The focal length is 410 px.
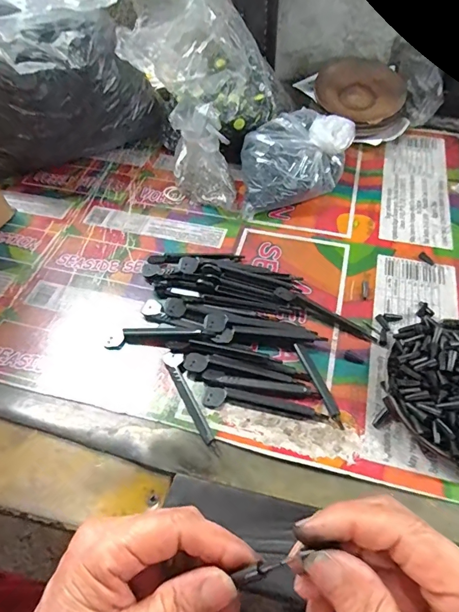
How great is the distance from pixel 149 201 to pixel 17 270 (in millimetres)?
157

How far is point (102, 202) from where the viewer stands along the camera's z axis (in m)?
0.46

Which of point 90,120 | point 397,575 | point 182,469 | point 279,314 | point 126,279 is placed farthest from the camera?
point 90,120

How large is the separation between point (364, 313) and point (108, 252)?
25.6cm

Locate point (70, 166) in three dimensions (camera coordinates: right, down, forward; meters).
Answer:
(-0.198, -0.174, 0.508)

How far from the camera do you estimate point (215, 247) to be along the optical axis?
41.6 centimetres

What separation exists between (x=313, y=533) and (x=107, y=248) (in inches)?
13.17

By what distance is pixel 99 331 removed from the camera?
1.146 feet

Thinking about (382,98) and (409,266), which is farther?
(382,98)

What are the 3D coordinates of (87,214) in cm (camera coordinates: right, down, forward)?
(-15.6, -10.0, 44.9)

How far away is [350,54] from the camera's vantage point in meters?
0.58

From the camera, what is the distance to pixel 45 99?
0.42 meters

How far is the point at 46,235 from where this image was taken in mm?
430

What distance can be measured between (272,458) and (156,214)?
287 mm

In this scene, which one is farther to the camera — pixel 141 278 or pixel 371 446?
pixel 141 278

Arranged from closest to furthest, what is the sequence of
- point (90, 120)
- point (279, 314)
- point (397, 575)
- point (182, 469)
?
point (397, 575) < point (182, 469) < point (279, 314) < point (90, 120)

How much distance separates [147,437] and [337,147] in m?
0.36

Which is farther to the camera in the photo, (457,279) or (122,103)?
(122,103)

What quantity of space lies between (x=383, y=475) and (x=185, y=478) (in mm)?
133

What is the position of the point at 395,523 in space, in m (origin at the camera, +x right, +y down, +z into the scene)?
(0.065, 0.084, 0.159)

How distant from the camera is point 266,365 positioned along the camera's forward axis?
32.3cm

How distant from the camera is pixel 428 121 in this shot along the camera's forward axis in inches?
21.72

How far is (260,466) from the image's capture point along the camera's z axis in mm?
281
